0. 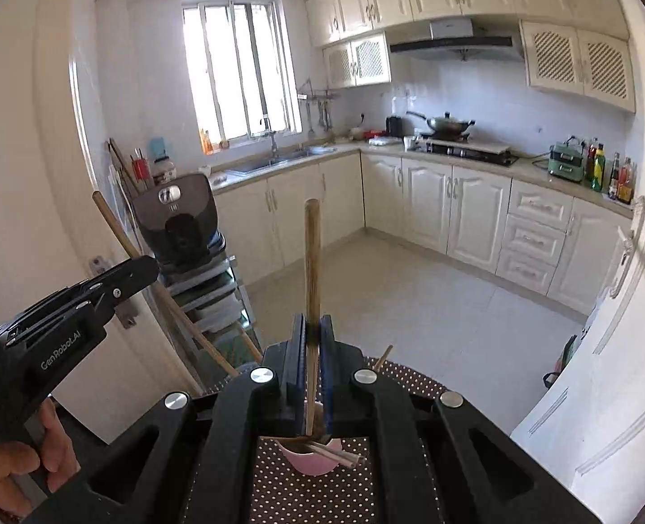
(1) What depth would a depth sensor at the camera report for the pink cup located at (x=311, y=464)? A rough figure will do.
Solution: 1 foot
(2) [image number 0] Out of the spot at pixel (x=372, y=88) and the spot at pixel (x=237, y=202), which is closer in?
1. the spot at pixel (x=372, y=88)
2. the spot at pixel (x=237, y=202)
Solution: 2
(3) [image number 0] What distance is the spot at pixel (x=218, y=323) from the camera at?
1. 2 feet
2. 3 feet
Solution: 2
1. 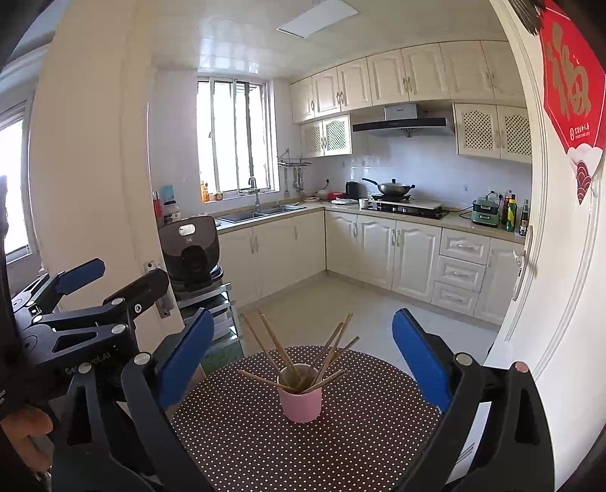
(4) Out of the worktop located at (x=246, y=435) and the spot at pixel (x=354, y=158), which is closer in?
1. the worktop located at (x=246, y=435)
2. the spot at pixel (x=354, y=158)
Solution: 1
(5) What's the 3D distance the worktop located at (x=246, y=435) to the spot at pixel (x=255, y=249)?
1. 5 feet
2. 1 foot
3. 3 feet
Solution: 1
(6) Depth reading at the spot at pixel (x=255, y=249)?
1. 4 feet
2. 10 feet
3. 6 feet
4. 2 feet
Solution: 3
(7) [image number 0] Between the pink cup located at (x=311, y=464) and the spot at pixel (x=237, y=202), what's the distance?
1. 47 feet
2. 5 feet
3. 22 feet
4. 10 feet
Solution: 2
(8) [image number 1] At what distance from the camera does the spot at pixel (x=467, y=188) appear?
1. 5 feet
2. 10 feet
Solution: 1
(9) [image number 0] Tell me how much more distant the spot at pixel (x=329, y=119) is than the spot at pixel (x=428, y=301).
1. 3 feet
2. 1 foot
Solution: 1
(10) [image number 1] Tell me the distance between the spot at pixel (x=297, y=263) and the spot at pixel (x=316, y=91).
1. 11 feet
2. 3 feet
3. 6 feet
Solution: 3
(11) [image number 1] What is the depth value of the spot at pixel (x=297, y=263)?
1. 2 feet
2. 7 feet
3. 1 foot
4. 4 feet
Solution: 2
